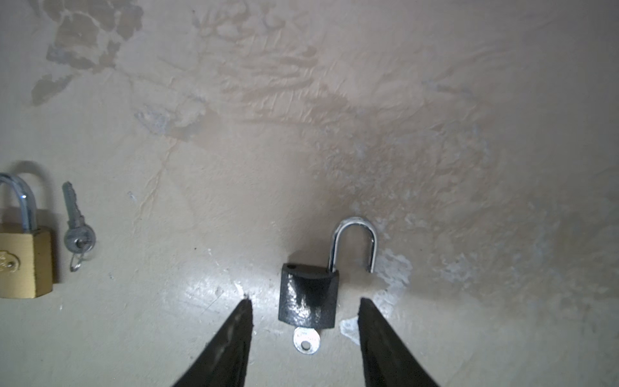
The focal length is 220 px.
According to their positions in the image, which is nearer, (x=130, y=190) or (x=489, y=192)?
(x=489, y=192)

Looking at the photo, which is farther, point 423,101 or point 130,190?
point 130,190

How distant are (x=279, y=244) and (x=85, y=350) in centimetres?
15.6

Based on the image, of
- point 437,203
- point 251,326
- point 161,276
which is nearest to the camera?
point 251,326

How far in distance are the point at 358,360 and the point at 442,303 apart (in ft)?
0.188

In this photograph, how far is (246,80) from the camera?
124 millimetres

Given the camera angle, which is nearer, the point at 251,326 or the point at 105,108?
the point at 251,326

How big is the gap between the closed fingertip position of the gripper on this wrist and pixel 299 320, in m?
0.028

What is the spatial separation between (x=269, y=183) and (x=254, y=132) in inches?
1.14

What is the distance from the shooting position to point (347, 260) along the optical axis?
0.125 m

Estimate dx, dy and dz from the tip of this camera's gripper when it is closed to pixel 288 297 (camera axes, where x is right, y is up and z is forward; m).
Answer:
(-0.009, -0.004, 0.024)

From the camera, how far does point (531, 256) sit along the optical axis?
0.375 feet

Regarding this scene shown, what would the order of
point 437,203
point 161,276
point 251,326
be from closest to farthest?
point 251,326
point 437,203
point 161,276

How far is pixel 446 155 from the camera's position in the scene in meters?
0.115

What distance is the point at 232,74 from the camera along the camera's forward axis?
4.90 inches

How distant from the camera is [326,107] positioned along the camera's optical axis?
120 millimetres

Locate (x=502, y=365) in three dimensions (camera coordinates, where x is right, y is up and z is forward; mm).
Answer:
(109, -90, 120)

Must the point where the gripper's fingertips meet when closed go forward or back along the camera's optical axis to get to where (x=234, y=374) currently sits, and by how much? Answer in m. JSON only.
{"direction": "back", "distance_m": 0.018}

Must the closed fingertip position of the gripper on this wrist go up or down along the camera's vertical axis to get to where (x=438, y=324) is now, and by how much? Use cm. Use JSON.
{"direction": "down", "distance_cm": 2.0}

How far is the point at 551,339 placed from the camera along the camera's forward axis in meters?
0.116

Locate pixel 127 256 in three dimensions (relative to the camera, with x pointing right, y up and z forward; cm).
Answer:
(-11.5, -4.0, 14.1)

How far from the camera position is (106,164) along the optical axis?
0.452 ft

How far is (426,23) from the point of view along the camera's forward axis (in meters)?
0.112

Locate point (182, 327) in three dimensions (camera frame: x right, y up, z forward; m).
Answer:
(-0.079, -0.082, 0.140)

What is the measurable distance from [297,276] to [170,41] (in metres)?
0.146

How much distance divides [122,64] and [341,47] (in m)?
0.131

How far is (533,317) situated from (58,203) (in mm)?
292
